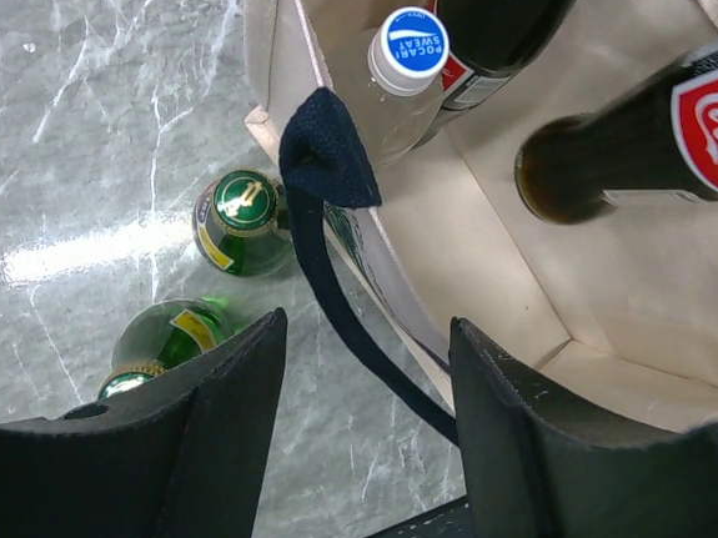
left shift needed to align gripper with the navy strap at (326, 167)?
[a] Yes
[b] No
[a]
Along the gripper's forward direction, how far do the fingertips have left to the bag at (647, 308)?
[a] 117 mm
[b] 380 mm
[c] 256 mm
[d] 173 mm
[a]
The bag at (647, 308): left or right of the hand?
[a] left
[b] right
[b]
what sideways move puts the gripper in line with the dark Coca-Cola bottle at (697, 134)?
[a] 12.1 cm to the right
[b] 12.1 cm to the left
[a]
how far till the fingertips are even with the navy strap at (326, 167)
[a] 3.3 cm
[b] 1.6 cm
[a]
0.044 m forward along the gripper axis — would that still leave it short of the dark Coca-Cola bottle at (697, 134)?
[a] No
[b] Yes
[b]
